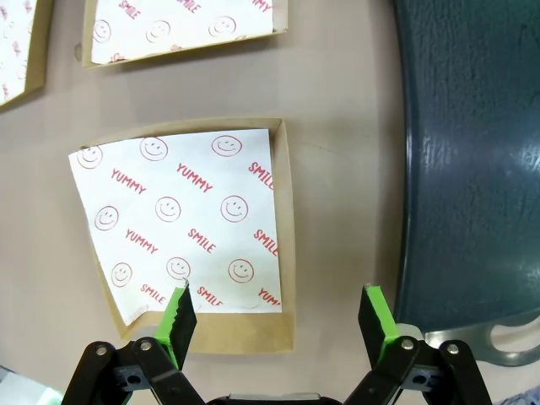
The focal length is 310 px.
closer one (the surface at <440, 53>, the surface at <515, 341>) = the surface at <440, 53>
the surface at <39, 151> depth value = 20.1 cm
the surface at <348, 95> vs the surface at <254, 361> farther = the surface at <254, 361>
camera-to-surface at <274, 247> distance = 20.3 cm
sensor-to-surface at <382, 223> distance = 19.4 cm
